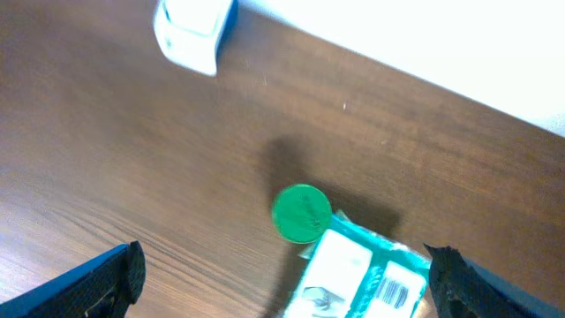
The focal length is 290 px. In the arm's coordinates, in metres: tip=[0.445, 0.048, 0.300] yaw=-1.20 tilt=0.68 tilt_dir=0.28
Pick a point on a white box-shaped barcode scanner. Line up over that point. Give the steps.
White box-shaped barcode scanner: at (189, 22)
Going straight down, the gripper lands at: (263, 239)
Offset right in the image ≈ -0.109 m
Offset up in the image ≈ 0.284 m
Image right, in the arm's axes = (cos(yaw), sin(yaw)) = (cos(-1.20), sin(-1.20)) = (0.362, -0.932)
Image up, in the arm's axes = (-sin(yaw), cos(yaw)) = (0.932, 0.362)
Move = offset right · image right + offset up · image up = -0.109 · (0.362, -0.932) + 0.284 · (0.932, 0.362) = (0.225, 0.204) m
New position = tip + move = (0.445, 0.048) + (0.225, 0.204) = (0.670, 0.252) m
Length of the move = √(0.225² + 0.204²) = 0.304 m
Lined up to begin with (within 0.02 m)? 0.304 ≥ 0.02, so no
